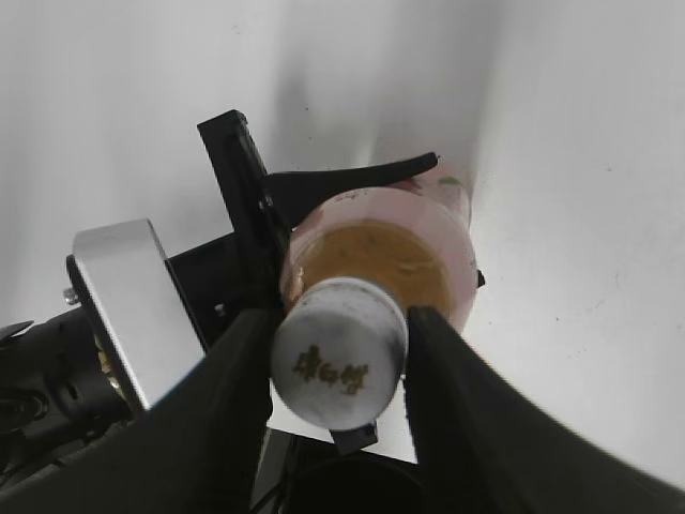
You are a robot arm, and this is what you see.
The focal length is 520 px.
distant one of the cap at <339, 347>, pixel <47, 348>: pixel <47, 348>
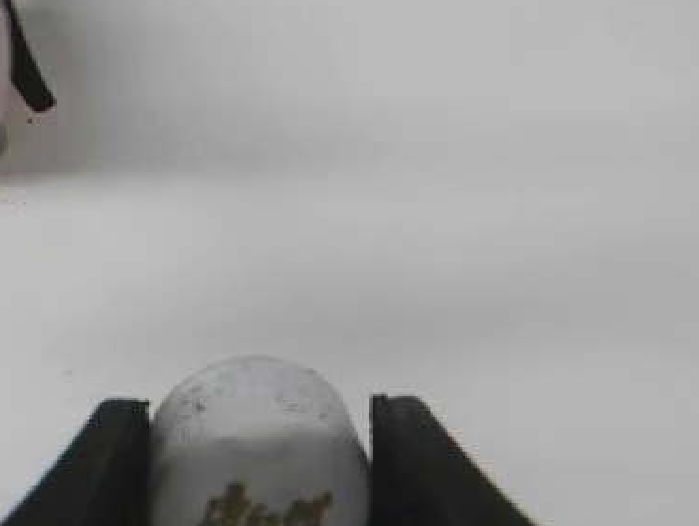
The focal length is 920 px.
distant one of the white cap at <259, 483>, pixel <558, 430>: pixel <558, 430>
